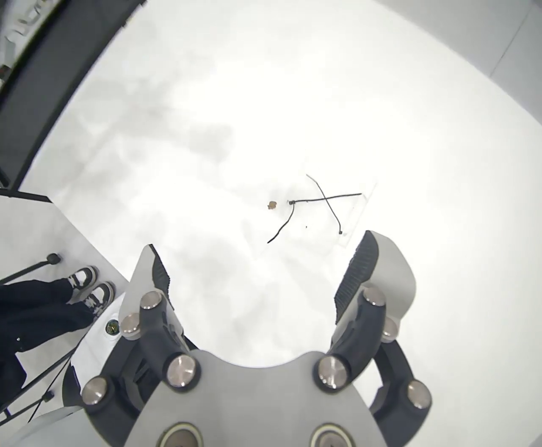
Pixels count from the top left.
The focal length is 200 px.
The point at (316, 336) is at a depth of 29.0 centimeters.
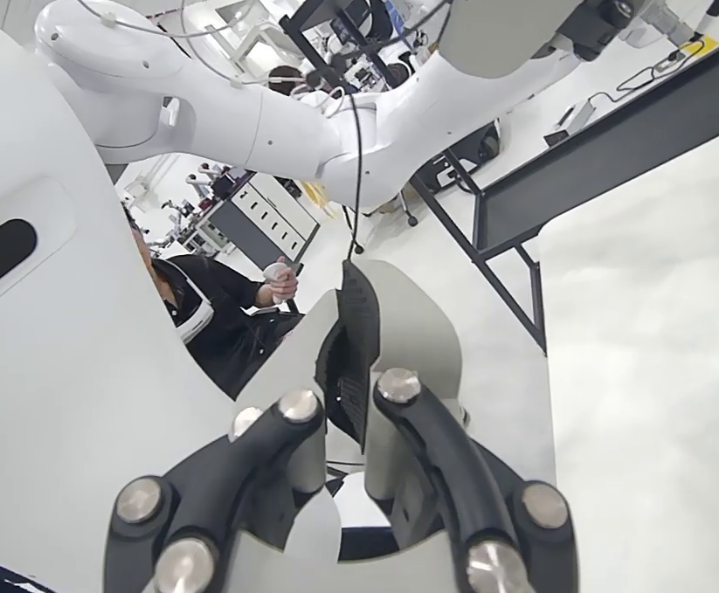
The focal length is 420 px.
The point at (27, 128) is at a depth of 23.4 centimeters.
